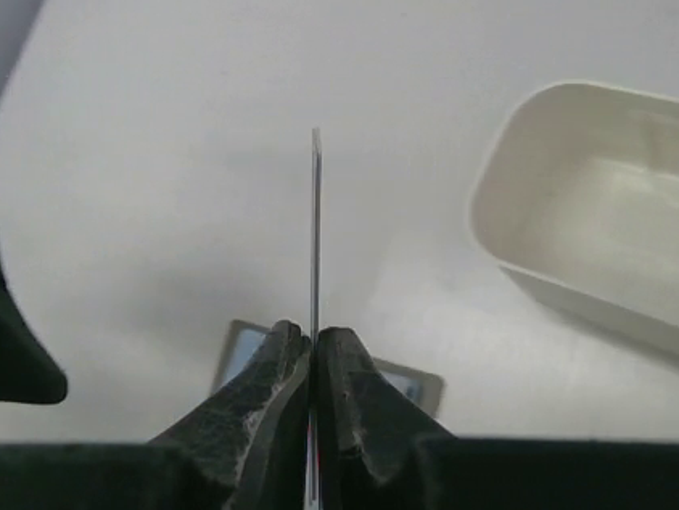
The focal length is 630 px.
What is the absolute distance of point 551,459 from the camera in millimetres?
33

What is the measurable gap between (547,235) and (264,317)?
0.669 ft

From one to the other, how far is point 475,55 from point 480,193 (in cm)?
16.1

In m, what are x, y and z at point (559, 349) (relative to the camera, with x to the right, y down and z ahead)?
(0.123, 0.053, 0.357)

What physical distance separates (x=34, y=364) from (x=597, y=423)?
29.3 centimetres

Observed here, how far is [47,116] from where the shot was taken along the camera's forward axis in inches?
27.12

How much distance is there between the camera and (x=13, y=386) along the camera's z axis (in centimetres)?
31.0

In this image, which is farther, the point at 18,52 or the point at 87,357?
the point at 18,52

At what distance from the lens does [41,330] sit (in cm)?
57.9

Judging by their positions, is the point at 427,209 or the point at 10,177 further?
the point at 10,177

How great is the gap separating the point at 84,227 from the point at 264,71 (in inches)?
8.97

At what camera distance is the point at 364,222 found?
444 millimetres

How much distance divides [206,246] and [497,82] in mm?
254

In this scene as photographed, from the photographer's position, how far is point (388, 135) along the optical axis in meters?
0.46

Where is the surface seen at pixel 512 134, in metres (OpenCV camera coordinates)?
(0.092, -0.064, 0.338)

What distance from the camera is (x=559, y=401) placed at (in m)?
0.35

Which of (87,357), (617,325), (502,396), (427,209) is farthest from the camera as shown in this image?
(87,357)

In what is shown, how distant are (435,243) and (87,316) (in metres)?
0.32

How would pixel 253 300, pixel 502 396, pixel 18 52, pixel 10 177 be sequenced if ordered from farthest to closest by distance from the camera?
pixel 18 52, pixel 10 177, pixel 253 300, pixel 502 396

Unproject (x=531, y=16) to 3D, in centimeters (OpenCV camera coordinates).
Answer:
(13.1, -16.3, 43.2)

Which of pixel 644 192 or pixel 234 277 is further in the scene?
pixel 234 277

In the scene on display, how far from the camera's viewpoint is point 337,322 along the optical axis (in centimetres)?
43.0

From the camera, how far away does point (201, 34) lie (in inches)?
23.59
